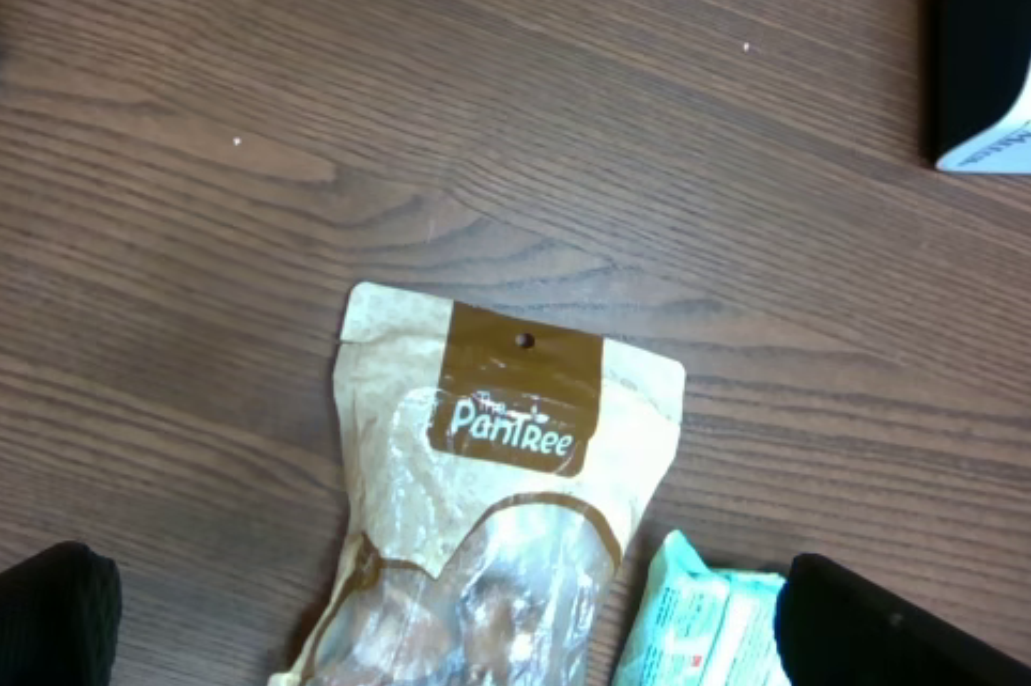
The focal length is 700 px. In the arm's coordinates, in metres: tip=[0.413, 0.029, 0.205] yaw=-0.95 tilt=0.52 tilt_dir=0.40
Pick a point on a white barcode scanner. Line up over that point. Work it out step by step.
White barcode scanner: at (1029, 20)
Where the gripper would land: (383, 446)
Offset right in the picture ≈ 0.255 m
Offset up in the picture ≈ 0.173 m
Picture right, in the arm's axes = (cos(yaw), sin(yaw)) = (cos(-0.95), sin(-0.95)) = (0.582, -0.813)
Picture up, in the arm's axes = (-sin(yaw), cos(yaw)) = (0.813, 0.582)
Move = offset right × picture right + offset up × picture up = 0.255 × (0.582, -0.813) + 0.173 × (0.813, 0.582) = (0.289, -0.107) m
New position = tip + move = (0.413, 0.029) + (0.289, -0.107) = (0.702, -0.078) m
Distance to move = √(0.289² + (-0.107)²) = 0.308 m
Lined up to begin with (within 0.02 m)? 0.308 ≥ 0.02, so no
